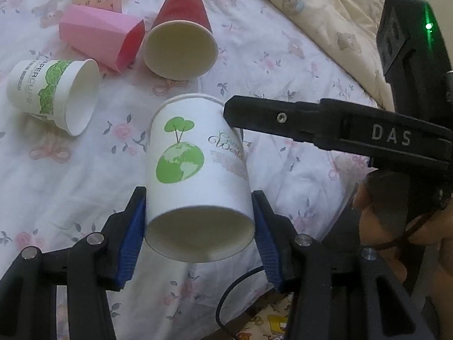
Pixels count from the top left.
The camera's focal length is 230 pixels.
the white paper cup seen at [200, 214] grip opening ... 49 mm
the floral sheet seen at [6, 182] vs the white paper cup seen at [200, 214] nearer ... the white paper cup
